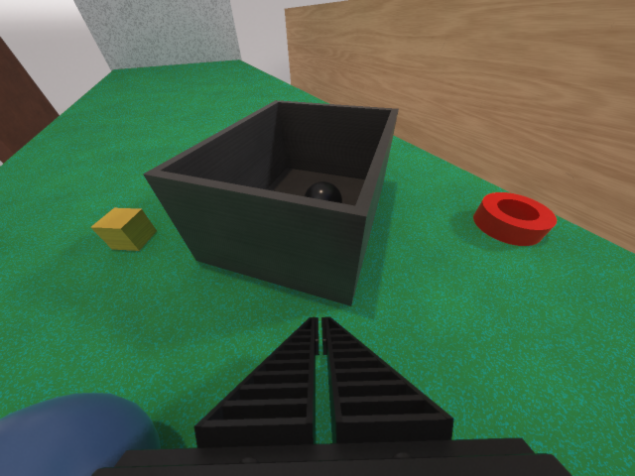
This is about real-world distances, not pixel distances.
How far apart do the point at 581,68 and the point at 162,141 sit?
70.4 cm

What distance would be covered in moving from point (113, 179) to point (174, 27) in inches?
48.32

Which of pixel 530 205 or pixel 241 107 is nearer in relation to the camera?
pixel 530 205

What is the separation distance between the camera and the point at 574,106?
15.00 inches

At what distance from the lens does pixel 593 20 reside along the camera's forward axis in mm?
337

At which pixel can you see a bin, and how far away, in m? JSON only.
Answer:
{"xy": [276, 221], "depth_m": 0.124}

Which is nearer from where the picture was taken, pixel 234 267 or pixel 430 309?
pixel 430 309

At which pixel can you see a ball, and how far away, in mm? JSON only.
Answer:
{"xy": [324, 191], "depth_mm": 196}

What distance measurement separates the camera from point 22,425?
0.068 m

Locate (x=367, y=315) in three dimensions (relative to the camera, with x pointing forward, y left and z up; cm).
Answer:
(15.3, -3.4, -5.3)

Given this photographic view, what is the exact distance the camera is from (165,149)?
0.364 meters

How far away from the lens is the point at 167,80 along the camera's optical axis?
2.631 ft

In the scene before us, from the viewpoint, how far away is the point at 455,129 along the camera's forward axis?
1.882 ft

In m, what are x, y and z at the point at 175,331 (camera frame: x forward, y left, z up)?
(0.148, 0.094, -0.062)

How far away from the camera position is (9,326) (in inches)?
6.02

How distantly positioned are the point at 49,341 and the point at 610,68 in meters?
0.719

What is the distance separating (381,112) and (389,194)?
8.5 cm

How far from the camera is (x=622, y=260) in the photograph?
7.20 inches

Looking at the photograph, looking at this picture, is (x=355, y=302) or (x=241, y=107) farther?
(x=241, y=107)

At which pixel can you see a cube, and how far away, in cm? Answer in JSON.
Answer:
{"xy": [125, 229], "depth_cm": 18.7}
